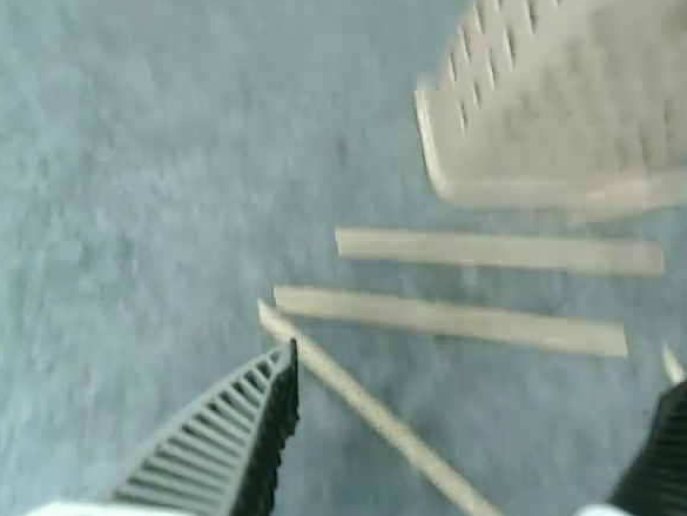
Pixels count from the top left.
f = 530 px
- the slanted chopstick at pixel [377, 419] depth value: 24.7 cm
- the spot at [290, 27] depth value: 26.9 cm
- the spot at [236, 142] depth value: 25.0 cm
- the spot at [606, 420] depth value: 28.2 cm
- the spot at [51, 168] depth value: 22.8 cm
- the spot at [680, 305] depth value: 30.4 cm
